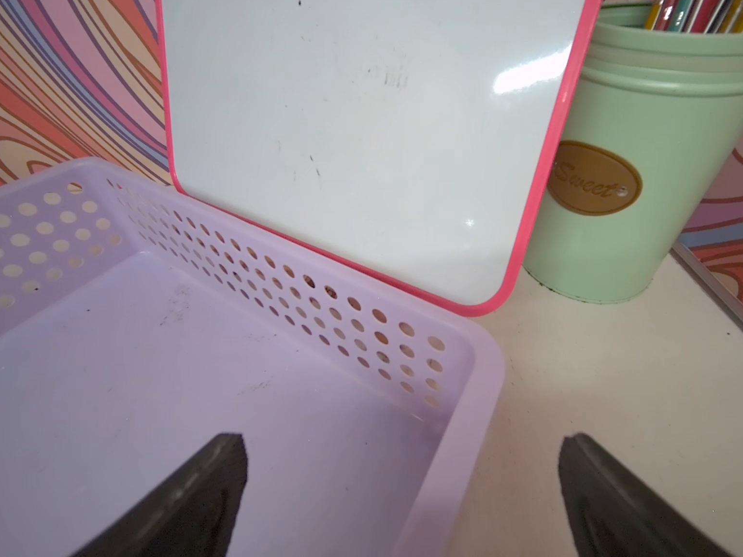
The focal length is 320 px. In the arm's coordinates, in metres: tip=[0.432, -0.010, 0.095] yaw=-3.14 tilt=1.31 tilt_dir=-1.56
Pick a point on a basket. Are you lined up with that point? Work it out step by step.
Basket: at (481, 379)
Spot straight below the gripper: (411, 532)
Offset right in the picture ≈ 0.026 m
Offset up in the picture ≈ 0.026 m
Picture right, in the arm's axes = (cos(yaw), sin(yaw)) = (cos(-3.14), sin(-3.14)) = (-1.000, -0.002)
Picture up, in the arm's axes = (-sin(yaw), cos(yaw)) = (0.002, -1.000)
Move = offset right × picture right + offset up × picture up = 0.026 × (-1.000, -0.002) + 0.026 × (0.002, -1.000) = (-0.026, -0.026) m
Goal = tip + move = (0.432, -0.010) + (-0.026, -0.026) = (0.406, -0.036) m
Distance to move = √((-0.026)² + (-0.026)²) = 0.037 m
Lined up (within 0.02 m)? 0.037 ≥ 0.02, so no
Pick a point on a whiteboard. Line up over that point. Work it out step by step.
Whiteboard: at (360, 129)
Spot straight below the gripper: (411, 532)
Offset right in the picture ≈ -0.028 m
Offset up in the picture ≈ 0.145 m
Picture right, in the arm's axes = (cos(yaw), sin(yaw)) = (cos(-3.14), sin(-3.14)) = (-1.000, -0.002)
Picture up, in the arm's axes = (-sin(yaw), cos(yaw)) = (0.002, -1.000)
Move = offset right × picture right + offset up × picture up = -0.028 × (-1.000, -0.002) + 0.145 × (0.002, -1.000) = (0.028, -0.145) m
Goal = tip + move = (0.432, -0.010) + (0.028, -0.145) = (0.460, -0.155) m
Distance to move = √(0.028² + (-0.145)²) = 0.148 m
Lined up before moving (within 0.02 m)? 0.148 ≥ 0.02, so no
